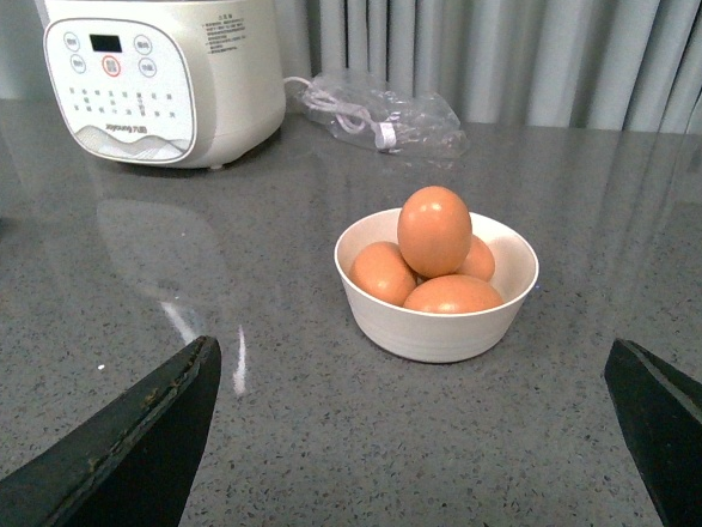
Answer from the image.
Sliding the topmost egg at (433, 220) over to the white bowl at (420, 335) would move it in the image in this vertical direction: down.
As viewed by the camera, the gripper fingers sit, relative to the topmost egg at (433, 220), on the left.
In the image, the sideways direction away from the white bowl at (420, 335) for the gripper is left.
